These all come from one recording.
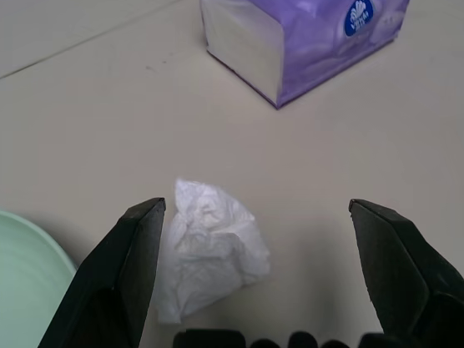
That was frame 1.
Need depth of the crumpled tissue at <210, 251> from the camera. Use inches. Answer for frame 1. 5.4
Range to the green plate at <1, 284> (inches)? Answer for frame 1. 5.9
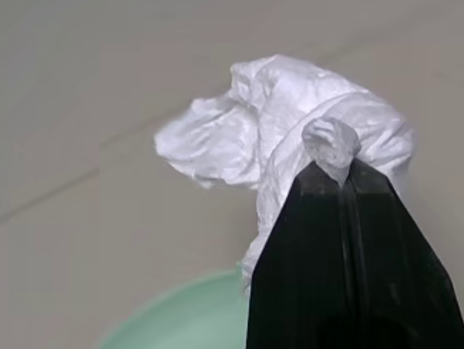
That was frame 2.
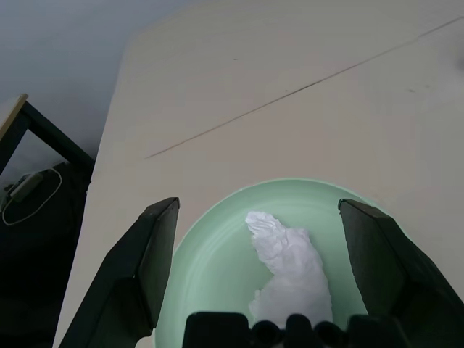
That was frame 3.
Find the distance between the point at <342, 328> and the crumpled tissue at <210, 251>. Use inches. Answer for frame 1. 2.7
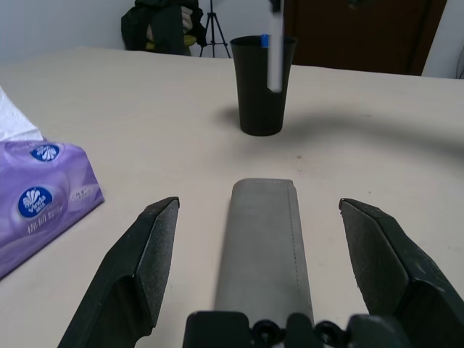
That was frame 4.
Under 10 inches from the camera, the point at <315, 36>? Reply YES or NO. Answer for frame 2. NO
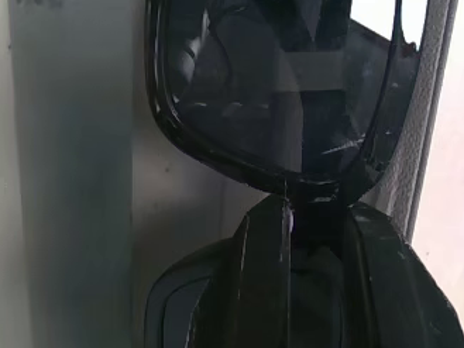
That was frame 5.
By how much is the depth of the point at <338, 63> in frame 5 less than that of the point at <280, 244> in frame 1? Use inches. 2.3
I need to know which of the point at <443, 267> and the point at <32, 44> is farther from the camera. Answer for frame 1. point at <32, 44>
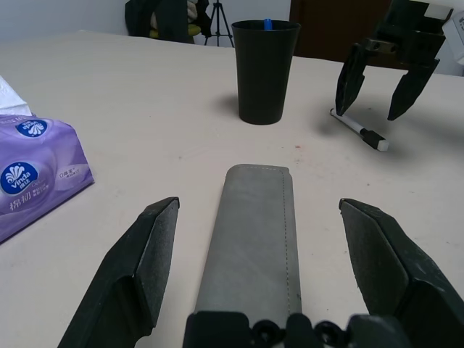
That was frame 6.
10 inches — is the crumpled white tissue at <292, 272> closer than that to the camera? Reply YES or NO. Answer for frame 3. YES
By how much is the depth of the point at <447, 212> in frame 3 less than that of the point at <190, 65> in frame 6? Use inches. 16.0
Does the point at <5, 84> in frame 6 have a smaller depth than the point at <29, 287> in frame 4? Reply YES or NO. NO
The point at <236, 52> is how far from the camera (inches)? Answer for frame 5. 4.4
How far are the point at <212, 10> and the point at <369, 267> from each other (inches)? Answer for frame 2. 16.4
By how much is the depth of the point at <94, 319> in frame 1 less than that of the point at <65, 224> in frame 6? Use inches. 6.3
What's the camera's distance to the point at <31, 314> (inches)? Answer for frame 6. 6.6
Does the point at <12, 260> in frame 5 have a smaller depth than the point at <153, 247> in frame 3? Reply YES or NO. NO
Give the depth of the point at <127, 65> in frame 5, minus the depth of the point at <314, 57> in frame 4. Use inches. -78.2
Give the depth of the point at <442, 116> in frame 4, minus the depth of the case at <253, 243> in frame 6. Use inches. 9.3
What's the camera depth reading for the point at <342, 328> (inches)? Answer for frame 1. 5.7
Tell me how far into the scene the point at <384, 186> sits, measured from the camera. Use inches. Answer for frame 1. 7.2
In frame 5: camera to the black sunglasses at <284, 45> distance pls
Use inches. 4.4
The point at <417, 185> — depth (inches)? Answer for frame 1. 7.1
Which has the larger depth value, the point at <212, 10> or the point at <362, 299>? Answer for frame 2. point at <212, 10>
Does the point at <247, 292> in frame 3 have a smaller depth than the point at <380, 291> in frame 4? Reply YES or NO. NO
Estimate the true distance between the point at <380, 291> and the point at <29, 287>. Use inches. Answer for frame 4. 9.1
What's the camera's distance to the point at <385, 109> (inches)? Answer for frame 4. 17.6
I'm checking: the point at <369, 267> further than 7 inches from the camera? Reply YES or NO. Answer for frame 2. NO
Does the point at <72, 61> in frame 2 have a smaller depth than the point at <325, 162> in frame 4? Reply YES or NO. NO
